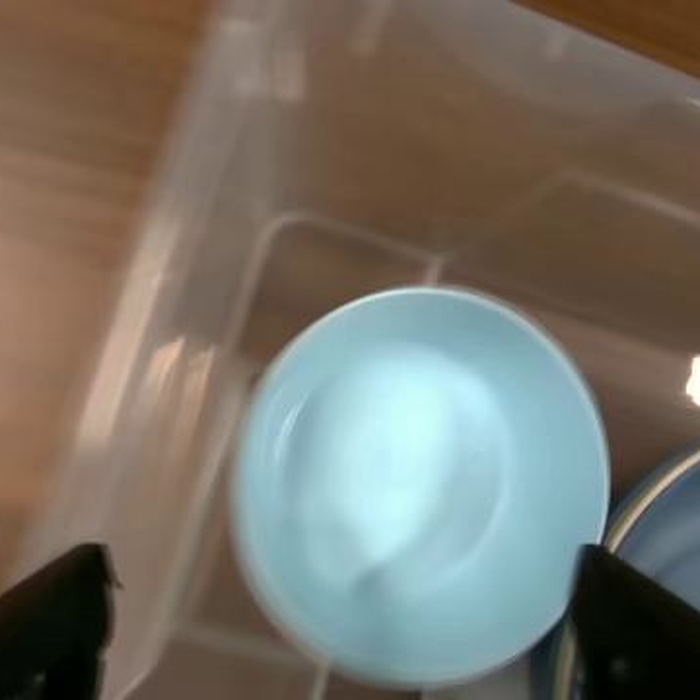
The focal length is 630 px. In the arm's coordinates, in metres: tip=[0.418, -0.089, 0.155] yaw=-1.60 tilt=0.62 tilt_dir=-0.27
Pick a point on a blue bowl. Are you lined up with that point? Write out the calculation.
Blue bowl: at (419, 492)
Where the gripper would land if lowered straight down: (279, 500)
Gap right in the picture: about 0.053 m
Gap up in the picture: about 0.003 m
Picture right, in the arm's axes = (cos(yaw), sin(yaw)) = (cos(-1.60), sin(-1.60)) = (-0.029, -1.000)
Picture up, in the arm's axes = (-sin(yaw), cos(yaw)) = (1.000, -0.029)
Move = gap right * picture right + gap up * picture up = 0.053 * (-0.029, -1.000) + 0.003 * (1.000, -0.029) = (0.001, -0.053) m
Target = tip + move = (0.418, -0.089) + (0.001, -0.053) = (0.419, -0.142) m
Distance to move = sqrt(0.001^2 + (-0.053)^2) = 0.053 m
Lined up (within 0.02 m)? 0.053 >= 0.02, so no
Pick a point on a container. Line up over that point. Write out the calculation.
Container: at (428, 142)
Where the gripper would land if lowered straight down: (279, 500)
Gap right in the picture: about 0.040 m
Gap up in the picture: about 0.113 m
Picture right, in the arm's axes = (cos(yaw), sin(yaw)) = (cos(-1.60), sin(-1.60)) = (-0.029, -1.000)
Picture up, in the arm's axes = (-sin(yaw), cos(yaw)) = (1.000, -0.029)
Move = gap right * picture right + gap up * picture up = 0.040 * (-0.029, -1.000) + 0.113 * (1.000, -0.029) = (0.112, -0.043) m
Target = tip + move = (0.418, -0.089) + (0.112, -0.043) = (0.530, -0.132) m
Distance to move = sqrt(0.112^2 + (-0.043)^2) = 0.120 m
Lined up before the move (within 0.02 m)? 0.120 >= 0.02, so no
